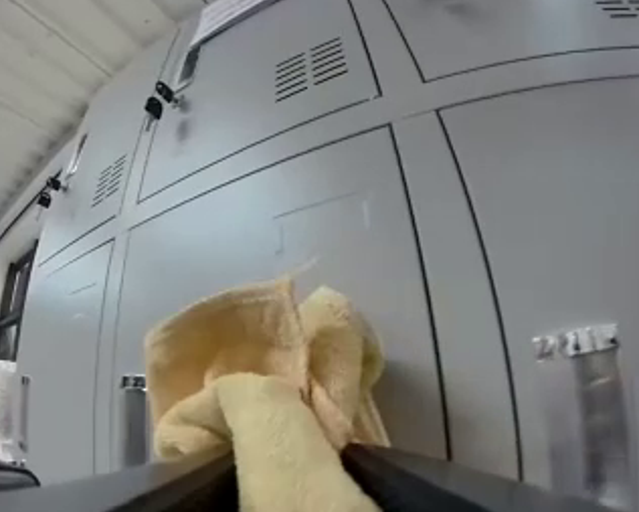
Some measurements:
point-to-point distance the cloth located at (265, 430)–pixel (551, 425) (inches):
4.8
depth to pixel (63, 243) (inches):
14.2
farther target (the cloth located at (265, 430), pixel (551, 425)):
pixel (551, 425)
depth order pixel (551, 173) vs pixel (83, 88) - farther:
pixel (83, 88)
distance from camera to pixel (108, 132) (inches):
16.7
pixel (122, 387) observed depth (inches):
8.4
viewer distance to pixel (449, 280) (inches):
5.7
